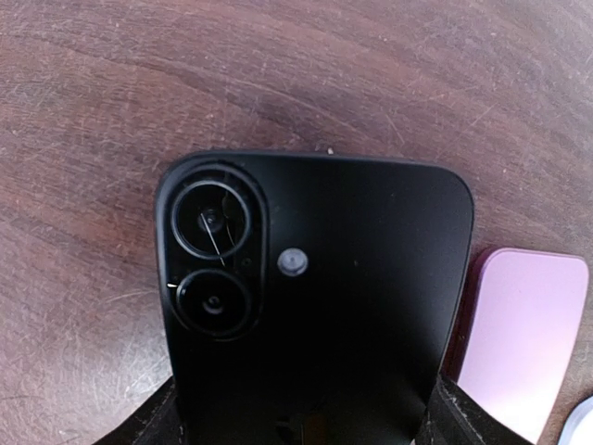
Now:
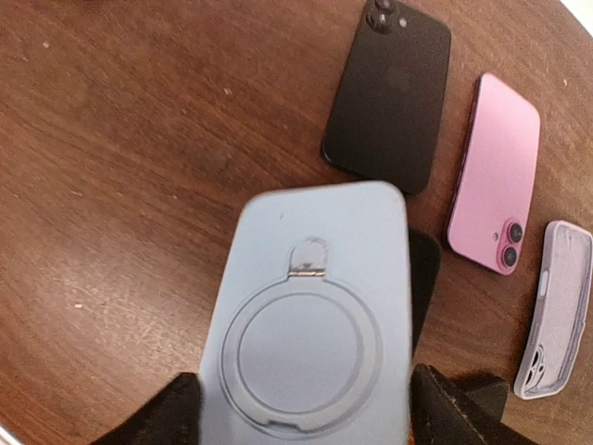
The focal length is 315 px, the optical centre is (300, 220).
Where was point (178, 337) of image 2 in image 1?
out of view
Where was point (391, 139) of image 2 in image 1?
out of view
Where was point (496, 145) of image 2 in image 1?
[495, 393]
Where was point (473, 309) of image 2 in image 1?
out of view
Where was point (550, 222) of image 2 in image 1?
[575, 410]
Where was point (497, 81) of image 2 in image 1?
[516, 254]
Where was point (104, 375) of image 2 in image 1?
out of view
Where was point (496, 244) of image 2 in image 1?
out of view
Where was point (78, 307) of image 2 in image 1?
out of view
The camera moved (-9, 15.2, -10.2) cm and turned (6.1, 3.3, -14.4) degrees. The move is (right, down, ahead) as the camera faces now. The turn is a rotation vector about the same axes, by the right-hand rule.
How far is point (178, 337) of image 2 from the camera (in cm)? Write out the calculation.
In image 1: out of view, so can't triangulate
Depth ~ 16.4 cm
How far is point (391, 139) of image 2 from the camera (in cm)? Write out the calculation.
In image 1: out of view, so can't triangulate
Depth ~ 18.5 cm
